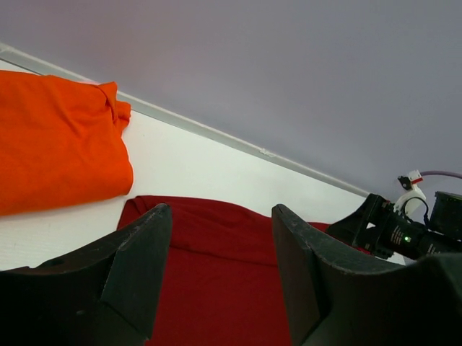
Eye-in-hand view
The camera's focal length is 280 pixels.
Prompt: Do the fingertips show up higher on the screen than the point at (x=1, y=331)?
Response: Yes

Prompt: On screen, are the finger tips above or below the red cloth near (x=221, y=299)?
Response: Above

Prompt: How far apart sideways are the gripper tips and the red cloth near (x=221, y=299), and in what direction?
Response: Left by 1.2 cm

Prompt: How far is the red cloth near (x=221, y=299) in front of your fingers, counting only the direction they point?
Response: Approximately 5.1 cm

